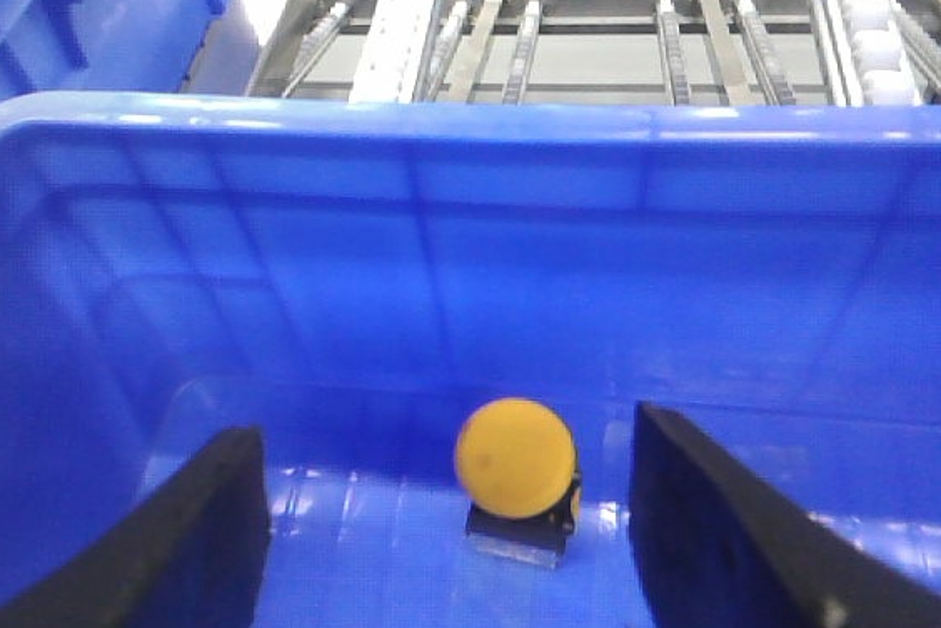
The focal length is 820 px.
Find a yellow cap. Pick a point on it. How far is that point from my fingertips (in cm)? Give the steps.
Where the fingertips would meet: at (451, 478), depth ≈ 11.7 cm
Yellow cap: at (514, 455), depth ≈ 26.3 cm
Forward = object depth - fingertip depth = 26.3 - 11.7 = 14.6 cm
Right of the fingertips ≈ 2.4 cm
Down from the fingertips ≈ 3.3 cm
Distance = √(forward² + right² + down²) = √(14.6² + 2.4² + 3.3²) = 15.2 cm
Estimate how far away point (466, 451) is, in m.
0.267
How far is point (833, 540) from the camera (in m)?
0.080
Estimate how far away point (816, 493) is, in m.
0.321
